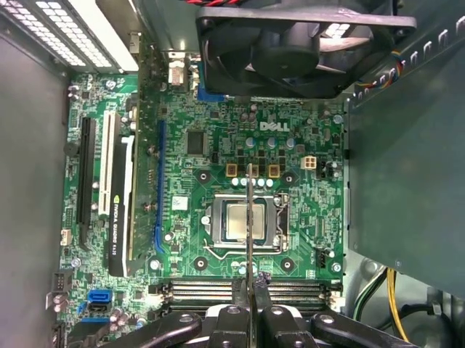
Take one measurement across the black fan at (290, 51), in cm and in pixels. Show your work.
Actual span: about 9.4 cm
Edges: (202, 56), (393, 46)
Span in pixels = sqrt((393 - 202)^2 + (56 - 46)^2) = 191 px
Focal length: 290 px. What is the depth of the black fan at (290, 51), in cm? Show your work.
Distance = focal length * actual span / span in pixels = 290 * 9.4 / 191 = 14.3 cm
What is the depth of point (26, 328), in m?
0.208
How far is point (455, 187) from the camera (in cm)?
14.4
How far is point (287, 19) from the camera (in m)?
0.114
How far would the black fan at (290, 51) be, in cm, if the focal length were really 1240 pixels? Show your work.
Distance = focal length * actual span / span in pixels = 1240 * 9.4 / 191 = 61.0 cm
